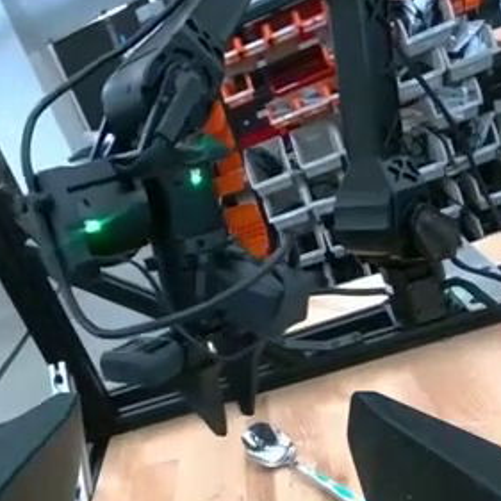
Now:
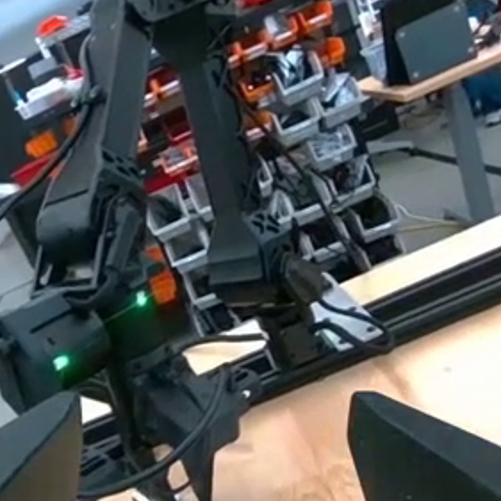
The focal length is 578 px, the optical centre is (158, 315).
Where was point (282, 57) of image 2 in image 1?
[409, 2]
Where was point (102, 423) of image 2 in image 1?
hidden
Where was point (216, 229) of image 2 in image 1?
[349, 171]
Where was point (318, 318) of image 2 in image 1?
[448, 275]
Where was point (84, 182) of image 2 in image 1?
moved
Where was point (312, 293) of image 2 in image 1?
[445, 249]
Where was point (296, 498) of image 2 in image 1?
hidden
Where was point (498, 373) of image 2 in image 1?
out of view
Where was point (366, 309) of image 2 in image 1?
out of view
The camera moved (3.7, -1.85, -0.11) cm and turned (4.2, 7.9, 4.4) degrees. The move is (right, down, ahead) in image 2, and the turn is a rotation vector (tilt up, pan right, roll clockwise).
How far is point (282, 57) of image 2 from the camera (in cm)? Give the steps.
Match in image 1: (409, 2)
Lens distortion: small
Without the rotation = (409, 2) rotated by (-4.2, -7.9, -4.4) degrees = (291, 53)
Disparity in x = 291 − 282 = 9 px, too small to triangulate
Depth by eye ≈ 195.8 cm
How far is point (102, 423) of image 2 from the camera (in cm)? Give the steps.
Match in image 1: hidden, so can't triangulate
Depth by eye ≈ 65.9 cm
